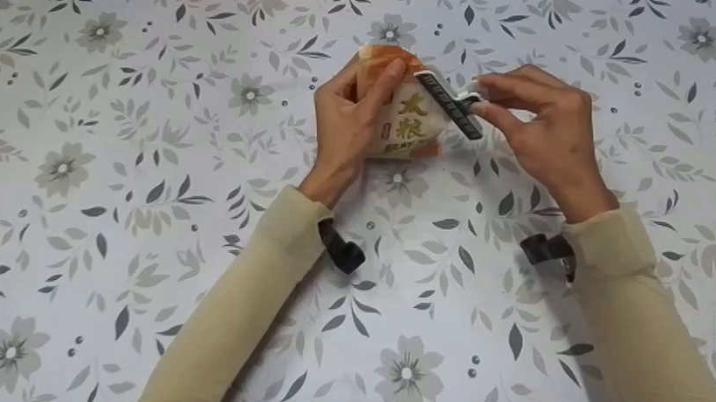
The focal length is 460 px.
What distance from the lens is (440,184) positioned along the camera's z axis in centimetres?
57.2

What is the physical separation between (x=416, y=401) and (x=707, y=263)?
35.9cm

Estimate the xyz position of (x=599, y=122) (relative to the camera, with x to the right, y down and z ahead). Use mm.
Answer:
(301, -100, 629)

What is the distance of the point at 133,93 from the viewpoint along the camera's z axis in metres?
0.585

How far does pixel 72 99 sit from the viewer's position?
0.574 m

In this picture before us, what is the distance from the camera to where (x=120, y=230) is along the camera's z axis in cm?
51.2

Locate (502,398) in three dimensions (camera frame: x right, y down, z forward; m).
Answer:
(0.141, 0.197, 0.490)

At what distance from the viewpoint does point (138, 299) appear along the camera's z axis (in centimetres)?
48.4

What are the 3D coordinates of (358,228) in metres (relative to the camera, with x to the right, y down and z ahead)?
(-0.002, 0.032, 0.541)

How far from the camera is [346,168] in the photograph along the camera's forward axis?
45.8 cm

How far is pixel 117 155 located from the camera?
548mm

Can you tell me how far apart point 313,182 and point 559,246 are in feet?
0.783

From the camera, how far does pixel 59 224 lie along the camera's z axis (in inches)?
19.91

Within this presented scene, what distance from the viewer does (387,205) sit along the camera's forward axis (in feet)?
1.820
